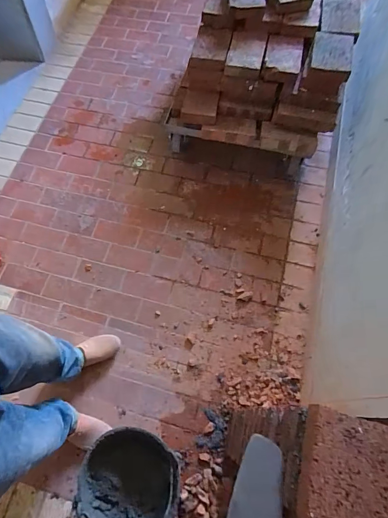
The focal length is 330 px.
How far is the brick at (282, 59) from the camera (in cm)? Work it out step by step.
Edge pixels: (284, 36), (278, 82)
Physical size ≈ 17.7 cm
Size in pixels = √((284 − 278)² + (82 − 36)²) = 46 px
Depth = focal length × physical size / size in pixels = 330 × 17.7 / 46 = 127.0 cm
